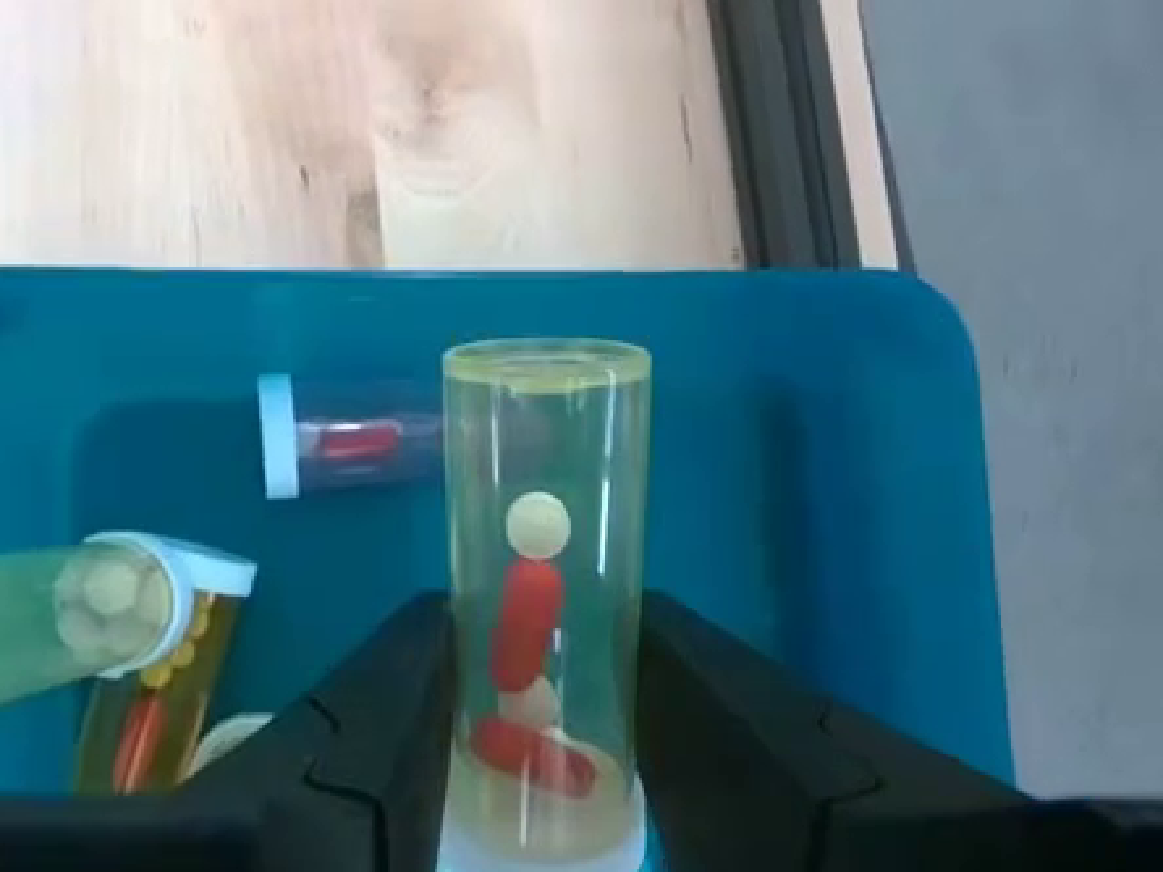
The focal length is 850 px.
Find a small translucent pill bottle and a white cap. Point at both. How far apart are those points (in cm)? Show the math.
Small translucent pill bottle: pixel (546, 396), depth ≈ 8.6 cm
White cap: pixel (278, 422), depth ≈ 17.4 cm
Gap across the image ≈ 4.5 cm
Depth gap = 17.4 - 8.6 = 8.8 cm
Straight-line distance = √(gap across the image² + depth gap²) = √(4.5² + 8.8²) = 9.9 cm
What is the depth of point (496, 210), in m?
0.212
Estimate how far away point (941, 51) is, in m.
1.218
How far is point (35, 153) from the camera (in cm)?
19.3
